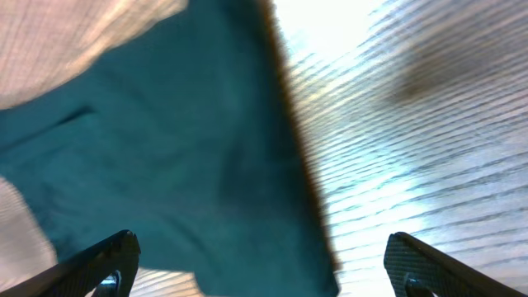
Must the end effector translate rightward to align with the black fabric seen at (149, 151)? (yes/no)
no

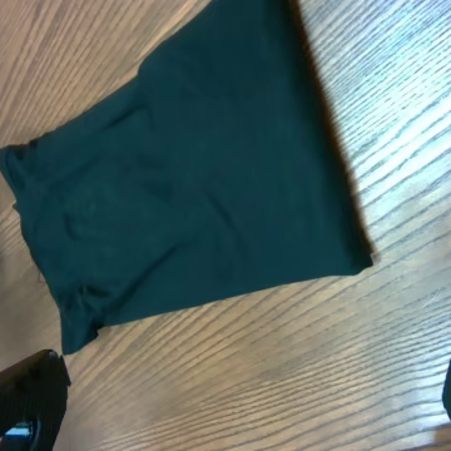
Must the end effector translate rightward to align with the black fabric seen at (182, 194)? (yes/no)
no

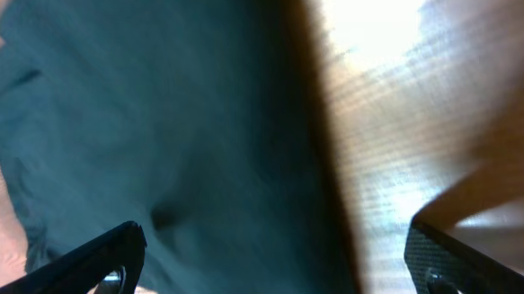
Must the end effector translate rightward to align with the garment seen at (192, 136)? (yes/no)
no

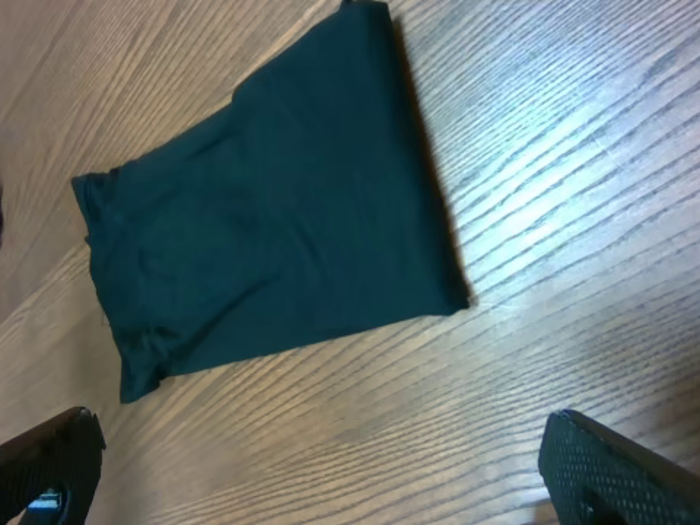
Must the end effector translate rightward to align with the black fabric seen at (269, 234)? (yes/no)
no

